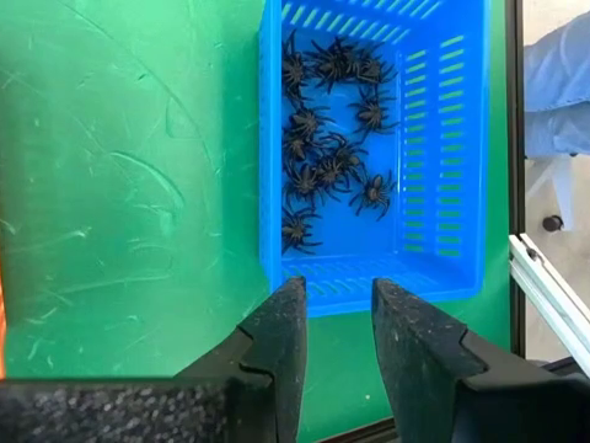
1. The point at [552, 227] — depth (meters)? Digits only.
1.478
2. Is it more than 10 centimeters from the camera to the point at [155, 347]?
yes
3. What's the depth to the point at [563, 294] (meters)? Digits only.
0.268
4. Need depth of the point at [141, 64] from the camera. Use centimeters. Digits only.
18.9
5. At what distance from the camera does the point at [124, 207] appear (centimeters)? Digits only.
19.0
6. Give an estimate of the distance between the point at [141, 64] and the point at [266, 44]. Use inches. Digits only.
2.5
